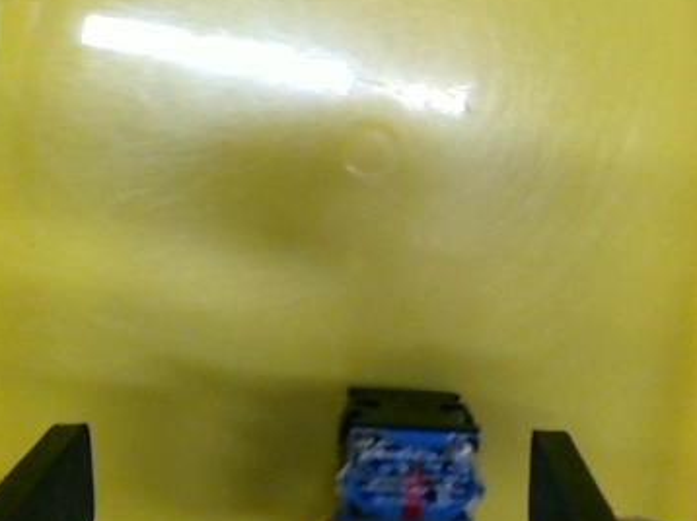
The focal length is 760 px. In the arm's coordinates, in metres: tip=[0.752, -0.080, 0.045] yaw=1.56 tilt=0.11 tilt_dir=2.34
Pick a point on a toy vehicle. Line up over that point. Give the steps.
Toy vehicle: at (403, 492)
Going straight down, the gripper lands at: (314, 386)
Offset right in the image ≈ 0.021 m
Offset up in the image ≈ -0.019 m
Image right, in the arm's axes = (cos(yaw), sin(yaw)) = (cos(1.56), sin(1.56)) = (0.011, 1.000)
Image up, in the arm's axes = (-sin(yaw), cos(yaw)) = (-1.000, 0.011)
Move = offset right * image right + offset up * image up = 0.021 * (0.011, 1.000) + (-0.019) * (-1.000, 0.011) = (0.019, 0.021) m
Goal = tip + move = (0.752, -0.080) + (0.019, 0.021) = (0.771, -0.059) m
Length of the move = sqrt(0.019^2 + 0.021^2) = 0.028 m
Lined up before moving (within 0.02 m)? 0.028 >= 0.02, so no
